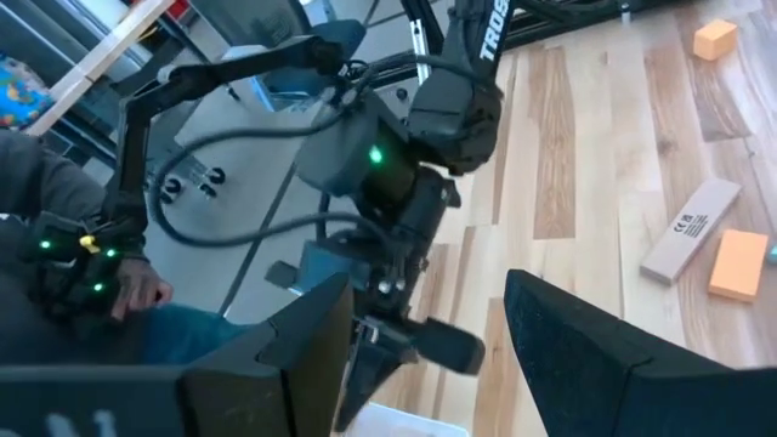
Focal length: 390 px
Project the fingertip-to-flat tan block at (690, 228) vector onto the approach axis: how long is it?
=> 253 mm
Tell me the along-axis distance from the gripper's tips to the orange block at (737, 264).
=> 209 mm
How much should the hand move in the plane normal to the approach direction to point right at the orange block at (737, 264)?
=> Right: 289 mm / down: 97 mm
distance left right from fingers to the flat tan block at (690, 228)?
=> Right: 275 mm
